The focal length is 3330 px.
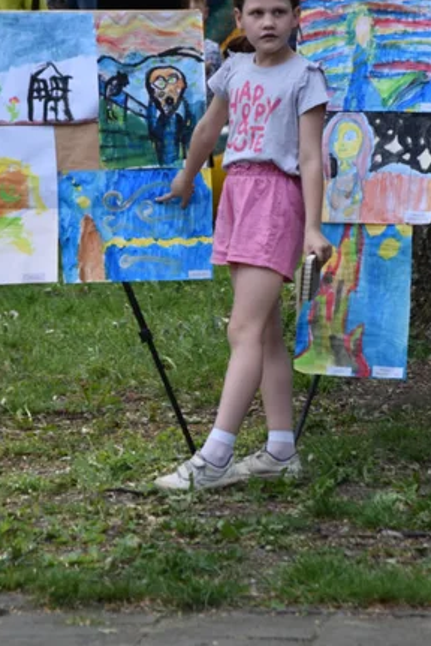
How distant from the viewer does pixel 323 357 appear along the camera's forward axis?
39.1ft

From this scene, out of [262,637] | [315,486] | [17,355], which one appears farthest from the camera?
[17,355]

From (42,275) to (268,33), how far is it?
123 centimetres

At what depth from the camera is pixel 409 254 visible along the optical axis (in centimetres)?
1180

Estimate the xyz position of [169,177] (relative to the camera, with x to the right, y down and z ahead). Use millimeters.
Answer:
(-163, -518, 11876)

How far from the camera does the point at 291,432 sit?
11.5 m

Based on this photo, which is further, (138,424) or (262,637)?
(138,424)

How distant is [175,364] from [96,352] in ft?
2.28

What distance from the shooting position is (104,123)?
1178 cm

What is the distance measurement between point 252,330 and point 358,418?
2.04 metres

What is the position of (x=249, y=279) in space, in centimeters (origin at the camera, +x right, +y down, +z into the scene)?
(11, -15, 1135)

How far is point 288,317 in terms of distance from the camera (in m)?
16.5

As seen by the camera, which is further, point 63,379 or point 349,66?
point 63,379

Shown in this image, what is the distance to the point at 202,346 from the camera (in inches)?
611

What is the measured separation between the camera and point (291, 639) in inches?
327

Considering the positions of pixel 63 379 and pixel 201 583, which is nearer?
pixel 201 583

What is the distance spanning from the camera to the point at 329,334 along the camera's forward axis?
1191cm

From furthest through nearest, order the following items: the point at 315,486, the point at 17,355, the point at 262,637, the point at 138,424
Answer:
the point at 17,355
the point at 138,424
the point at 315,486
the point at 262,637

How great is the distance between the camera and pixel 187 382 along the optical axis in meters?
14.5

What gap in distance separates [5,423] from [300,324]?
2.01 metres

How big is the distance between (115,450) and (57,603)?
11.0 feet

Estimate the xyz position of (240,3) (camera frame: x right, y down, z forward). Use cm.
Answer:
(8, -109, 1140)

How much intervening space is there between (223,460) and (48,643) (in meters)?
2.86
